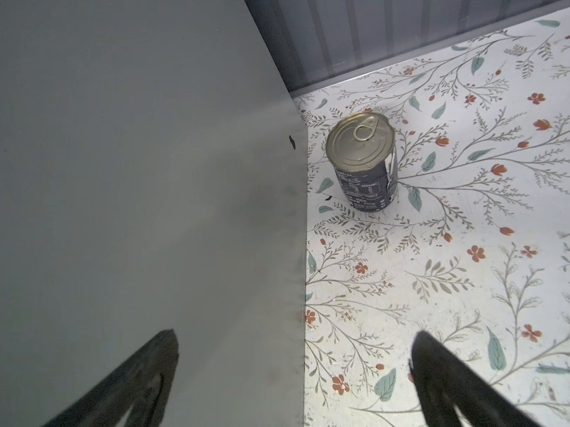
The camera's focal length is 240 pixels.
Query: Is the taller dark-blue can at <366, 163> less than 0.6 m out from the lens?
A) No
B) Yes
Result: B) Yes
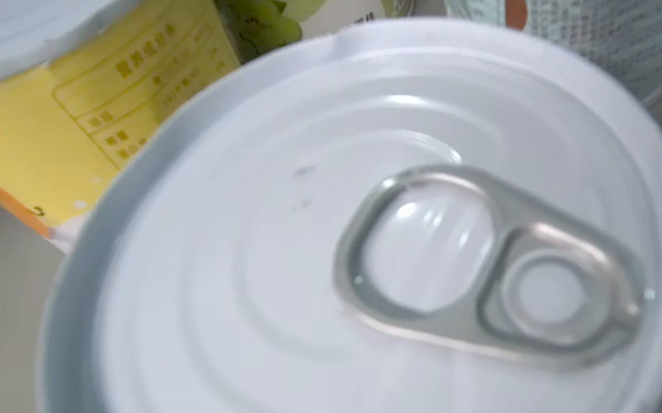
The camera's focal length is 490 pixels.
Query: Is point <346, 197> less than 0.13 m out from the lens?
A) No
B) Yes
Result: B) Yes
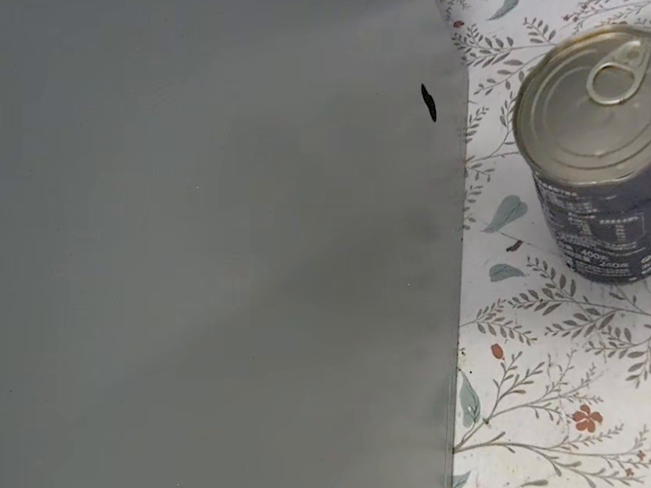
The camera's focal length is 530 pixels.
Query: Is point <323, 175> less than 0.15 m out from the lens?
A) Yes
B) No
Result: B) No
